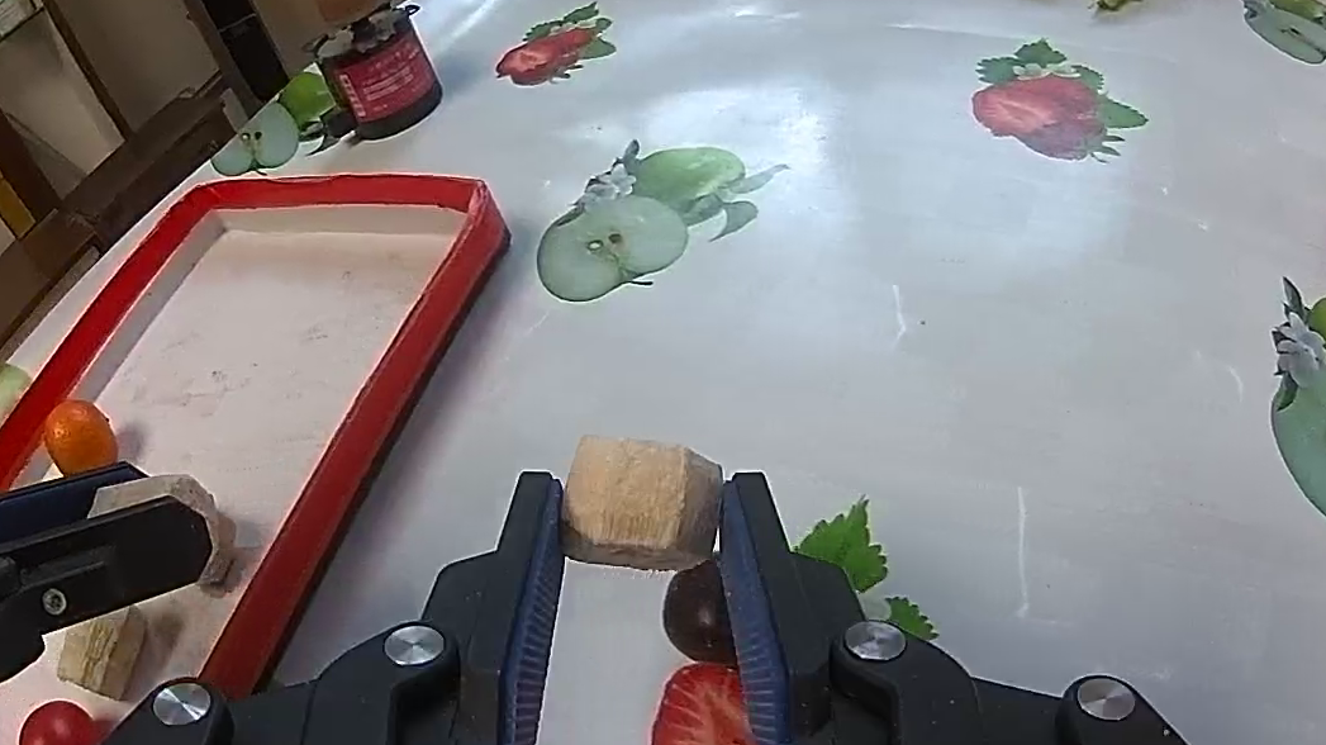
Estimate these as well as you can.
Prompt: Using screen coordinates where y increases downward, is the dy needed to move a cursor from the green fruit at (604, 243) to the red tomato at (56, 735) negative or positive?
Response: Positive

Prompt: Loading items starting from the right side of the image, is the green fruit at (604, 243) loaded after or before the red tomato at (56, 735)?
Response: Before

Prompt: A scan reads the image's pixels row by row starting from the top. Which does it reach first, the green fruit at (604, 243) or the red tomato at (56, 735)?
Response: The green fruit

Prompt: If the red tomato at (56, 735) tows the green fruit at (604, 243) behind it, which way is the pair heading in the image, right or left?
Response: Left

